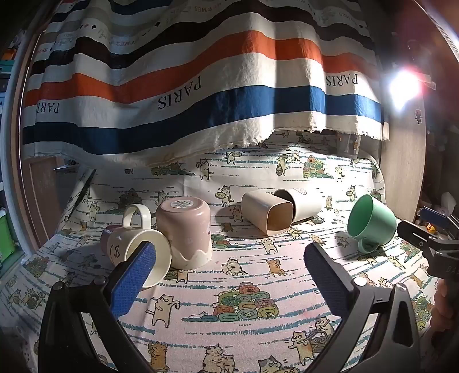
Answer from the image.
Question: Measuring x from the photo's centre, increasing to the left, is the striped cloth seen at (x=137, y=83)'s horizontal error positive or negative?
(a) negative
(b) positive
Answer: (b) positive

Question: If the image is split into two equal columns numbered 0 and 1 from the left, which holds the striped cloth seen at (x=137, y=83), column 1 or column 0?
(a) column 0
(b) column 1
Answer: (a) column 0

